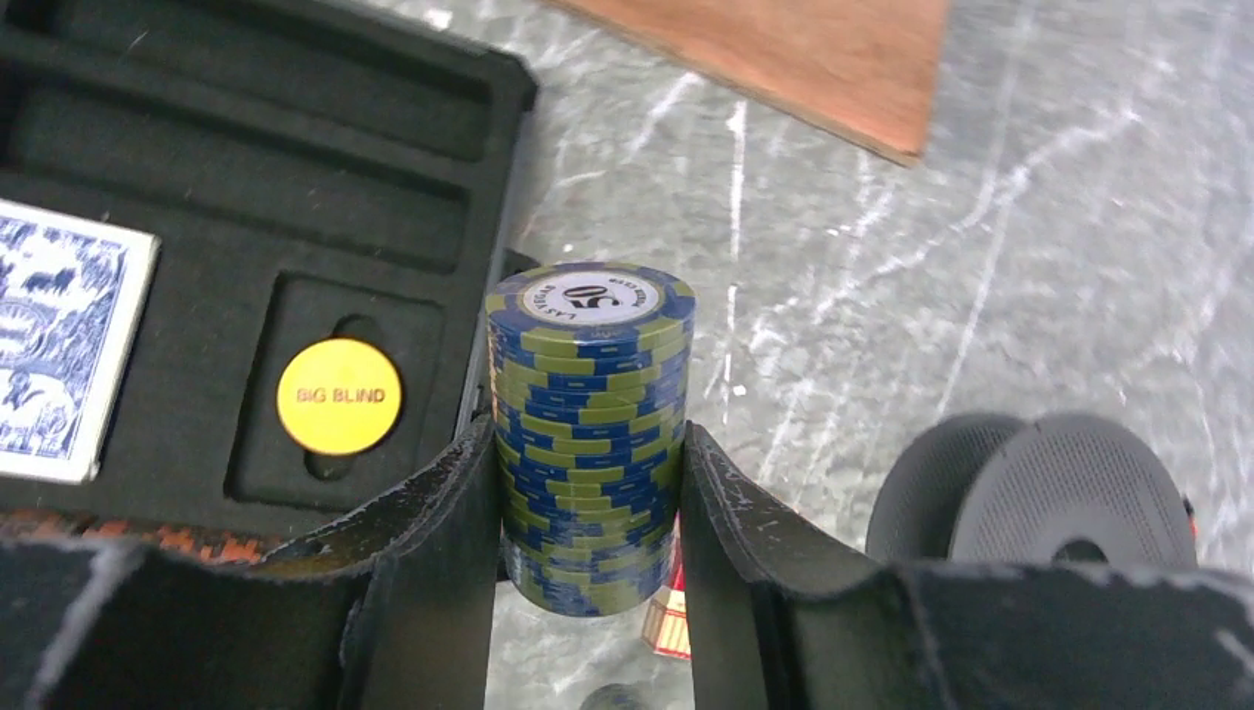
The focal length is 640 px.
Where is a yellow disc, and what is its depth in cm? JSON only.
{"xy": [342, 380], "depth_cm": 26.8}
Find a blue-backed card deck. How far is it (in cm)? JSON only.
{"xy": [76, 262], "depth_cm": 22.4}
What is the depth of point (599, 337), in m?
0.105
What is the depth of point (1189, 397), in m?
0.506
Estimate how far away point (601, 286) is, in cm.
12.5
